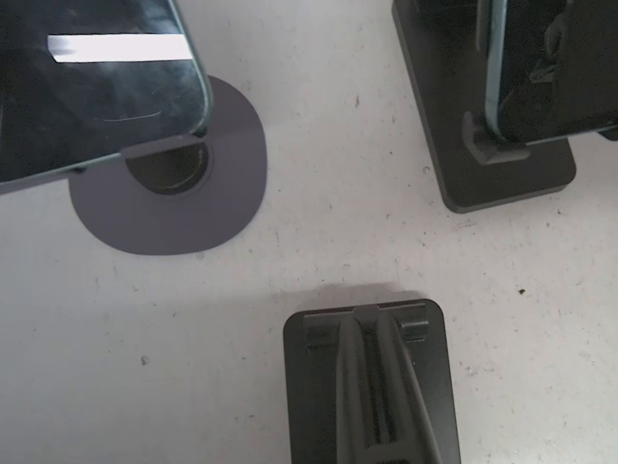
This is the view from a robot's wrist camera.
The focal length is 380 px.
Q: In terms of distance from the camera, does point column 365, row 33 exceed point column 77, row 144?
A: Yes.
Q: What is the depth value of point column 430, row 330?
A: 6.2 inches.
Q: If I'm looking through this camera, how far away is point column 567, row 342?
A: 6.3 inches.
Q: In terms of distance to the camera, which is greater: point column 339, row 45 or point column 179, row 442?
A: Point column 339, row 45.
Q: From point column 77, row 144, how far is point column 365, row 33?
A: 5.8 inches.
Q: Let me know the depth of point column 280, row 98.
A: 8.2 inches.
